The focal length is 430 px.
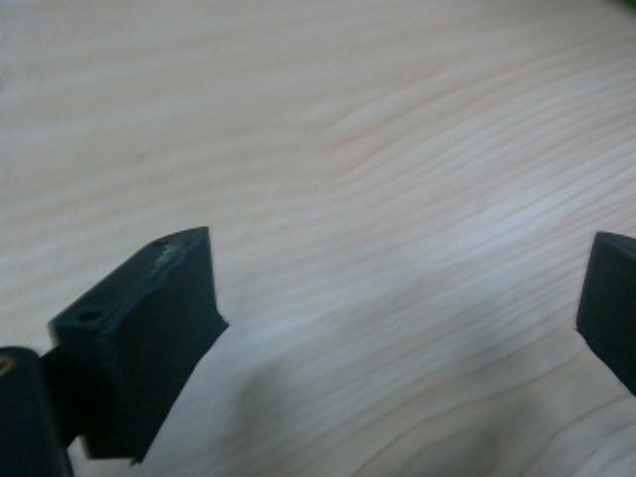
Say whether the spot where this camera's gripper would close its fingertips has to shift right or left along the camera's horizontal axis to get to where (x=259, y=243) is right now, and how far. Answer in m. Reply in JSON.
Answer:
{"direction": "left", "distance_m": 0.038}

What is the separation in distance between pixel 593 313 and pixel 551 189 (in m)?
0.068

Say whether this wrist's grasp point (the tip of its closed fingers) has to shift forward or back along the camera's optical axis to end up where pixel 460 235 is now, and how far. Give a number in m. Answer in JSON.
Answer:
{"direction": "forward", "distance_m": 0.022}

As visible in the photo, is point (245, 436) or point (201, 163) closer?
point (245, 436)

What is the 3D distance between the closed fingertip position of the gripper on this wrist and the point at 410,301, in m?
0.016

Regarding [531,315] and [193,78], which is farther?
[193,78]

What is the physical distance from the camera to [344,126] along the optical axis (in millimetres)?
167

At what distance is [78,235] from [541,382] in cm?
14.6

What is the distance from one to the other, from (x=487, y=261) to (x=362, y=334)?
45mm

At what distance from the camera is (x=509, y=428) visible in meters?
0.101

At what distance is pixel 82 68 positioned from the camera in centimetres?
20.3

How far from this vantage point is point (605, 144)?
151 millimetres

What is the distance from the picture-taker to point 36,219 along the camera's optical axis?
153mm

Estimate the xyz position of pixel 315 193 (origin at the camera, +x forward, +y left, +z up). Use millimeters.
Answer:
(149, 1, 15)

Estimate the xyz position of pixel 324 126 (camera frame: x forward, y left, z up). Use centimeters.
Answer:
(16.8, -0.3, 4.4)

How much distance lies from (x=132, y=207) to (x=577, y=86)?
0.180m

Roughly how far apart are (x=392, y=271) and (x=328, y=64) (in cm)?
10.9

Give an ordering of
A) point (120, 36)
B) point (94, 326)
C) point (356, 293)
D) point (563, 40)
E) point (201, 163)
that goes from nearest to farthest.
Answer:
point (94, 326), point (356, 293), point (201, 163), point (563, 40), point (120, 36)

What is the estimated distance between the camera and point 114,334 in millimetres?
64

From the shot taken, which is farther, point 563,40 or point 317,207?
point 563,40

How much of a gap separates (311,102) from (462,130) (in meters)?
0.062

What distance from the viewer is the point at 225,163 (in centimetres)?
16.1

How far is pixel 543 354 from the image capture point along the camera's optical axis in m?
0.110

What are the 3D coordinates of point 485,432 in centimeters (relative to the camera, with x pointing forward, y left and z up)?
(10.1, -4.1, -4.7)

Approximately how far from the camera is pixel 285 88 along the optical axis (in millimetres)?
184

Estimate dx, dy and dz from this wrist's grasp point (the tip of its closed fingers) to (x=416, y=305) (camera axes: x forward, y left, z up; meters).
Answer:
(0.010, -0.008, -0.012)

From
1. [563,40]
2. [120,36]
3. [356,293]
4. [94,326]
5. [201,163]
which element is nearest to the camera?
[94,326]
